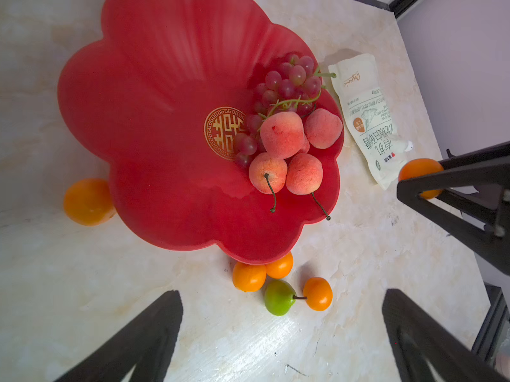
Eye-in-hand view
**Question:** Is this statement false or true: the printed packet near [371, 126] is not to the right of the gold emblem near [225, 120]?
A) false
B) true
**Answer:** A

**Question:** Passing an item from the spot of the orange ball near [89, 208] to the spot of the green fruit near [280, 293], which image direction does it move: left or right?
A) right
B) left
**Answer:** A

**Question:** Which side of the orange ball do I put my fingers on to slide it closer to the gripper, left or right, in the camera view?
A) right
B) left
**Answer:** B

**Question:** To pan the camera from the gold emblem toward the printed packet near [371, 126], which way should it not turn, left or right?
A) right
B) left
**Answer:** B

**Question:** In a depth map from this camera where larger values mean farther, would the orange ball have a larger value than the printed packet near [371, 126]?
A) yes
B) no
**Answer:** B

